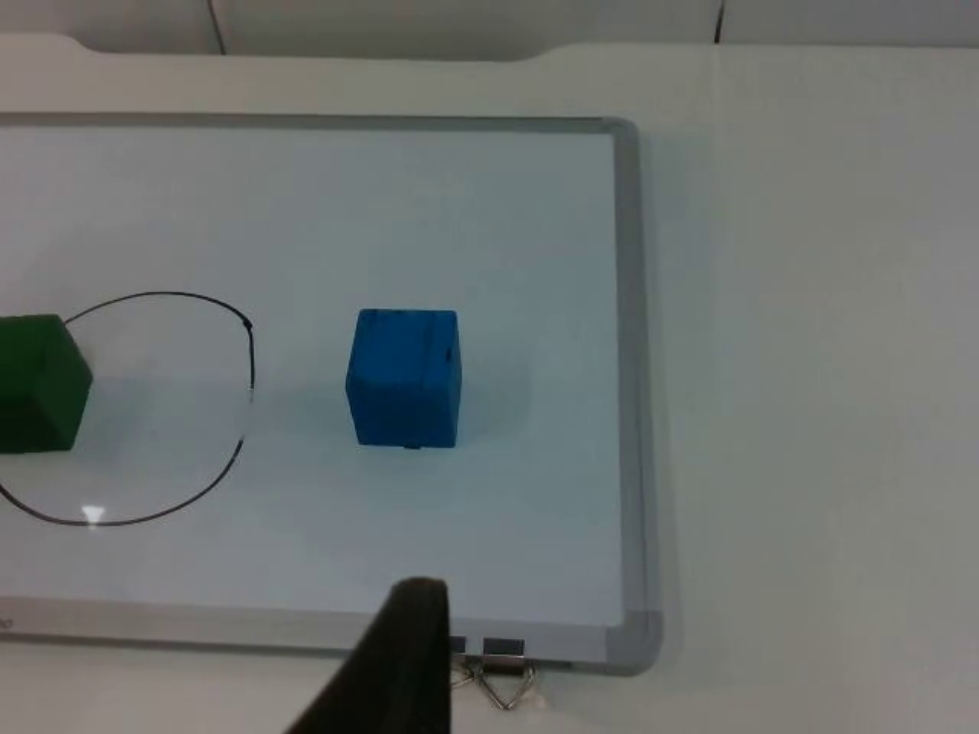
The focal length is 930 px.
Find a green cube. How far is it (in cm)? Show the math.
Position in the image: (40, 383)
Endpoints: (46, 315), (46, 451)
Size in the image = 451 - 315 = 136 px
Actual size ~ 6.7 cm
Distance = focal length * actual size / size in the image = 930 * 6.7 / 136 = 45.8 cm
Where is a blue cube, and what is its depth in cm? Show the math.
Position in the image: (403, 375)
Endpoints: (403, 311), (403, 447)
Size in the image = 447 - 311 = 136 px
Actual size ~ 6.8 cm
Distance = focal length * actual size / size in the image = 930 * 6.8 / 136 = 46.5 cm
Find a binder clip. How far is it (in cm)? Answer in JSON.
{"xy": [497, 675], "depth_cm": 39.8}
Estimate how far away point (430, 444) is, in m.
0.465
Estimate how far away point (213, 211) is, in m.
0.595
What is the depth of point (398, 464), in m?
0.464
